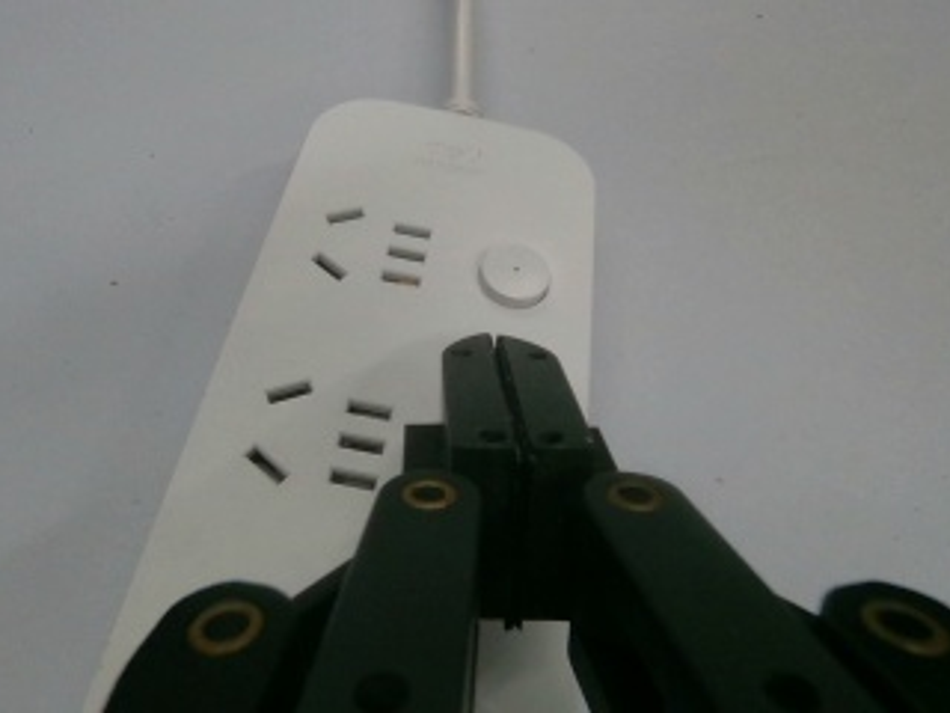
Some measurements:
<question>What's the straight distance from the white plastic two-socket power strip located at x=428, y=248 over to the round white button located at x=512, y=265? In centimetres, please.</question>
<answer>~1.7 cm</answer>
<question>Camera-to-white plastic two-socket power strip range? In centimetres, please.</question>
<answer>~13.2 cm</answer>
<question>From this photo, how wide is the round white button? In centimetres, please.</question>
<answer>~1.4 cm</answer>
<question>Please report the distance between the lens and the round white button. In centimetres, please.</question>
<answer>~13.0 cm</answer>
